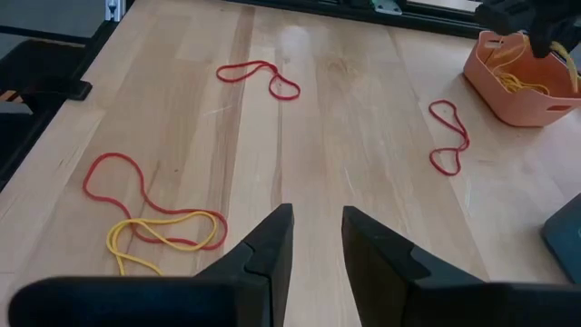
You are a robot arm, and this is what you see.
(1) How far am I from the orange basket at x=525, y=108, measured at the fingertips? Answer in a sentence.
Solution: The gap between the jaw tips and the orange basket is about 16.0 inches.
